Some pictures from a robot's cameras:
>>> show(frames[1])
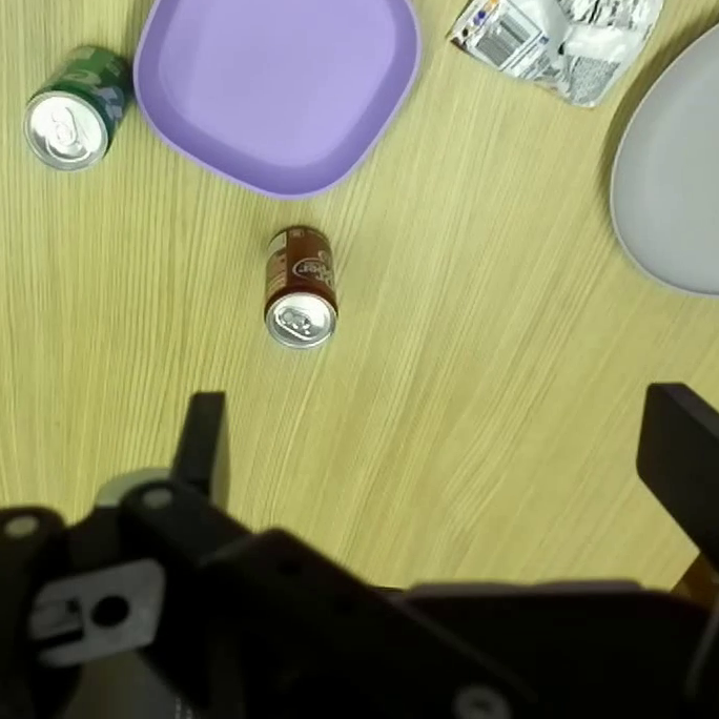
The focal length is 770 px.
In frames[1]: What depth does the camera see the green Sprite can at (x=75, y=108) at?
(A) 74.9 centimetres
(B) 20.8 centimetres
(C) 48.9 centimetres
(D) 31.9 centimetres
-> (C) 48.9 centimetres
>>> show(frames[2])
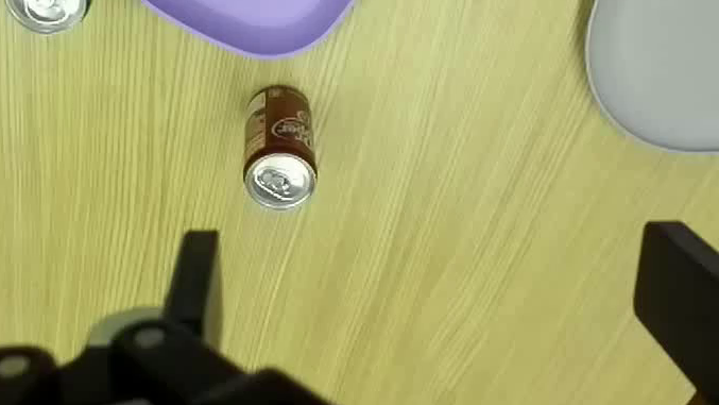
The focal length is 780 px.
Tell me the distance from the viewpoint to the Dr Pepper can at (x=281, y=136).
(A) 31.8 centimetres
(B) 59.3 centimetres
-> (B) 59.3 centimetres
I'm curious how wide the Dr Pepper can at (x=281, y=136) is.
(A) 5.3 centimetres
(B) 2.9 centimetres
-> (A) 5.3 centimetres
